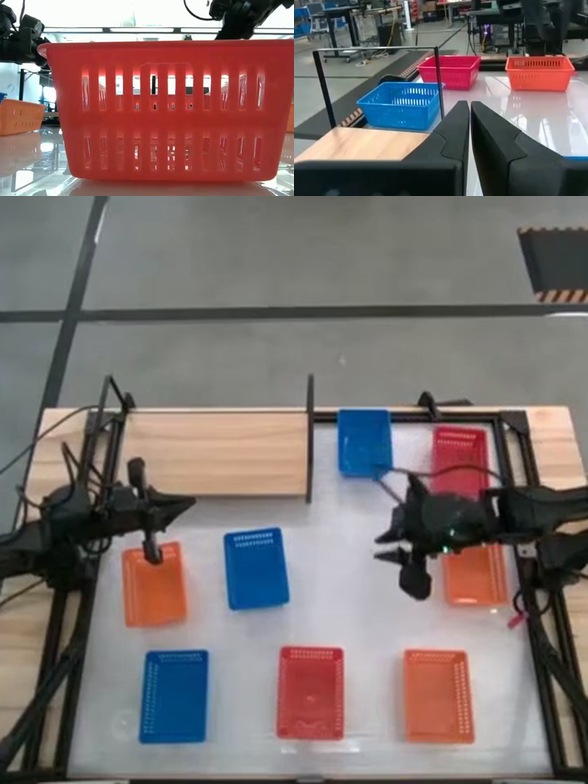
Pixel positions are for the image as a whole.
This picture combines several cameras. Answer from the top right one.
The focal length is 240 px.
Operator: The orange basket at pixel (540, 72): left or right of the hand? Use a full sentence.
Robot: In this image, the orange basket at pixel (540, 72) sits on the gripper's right.
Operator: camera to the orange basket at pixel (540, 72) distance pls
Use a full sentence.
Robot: The camera is separated from the orange basket at pixel (540, 72) by 48.5 cm.
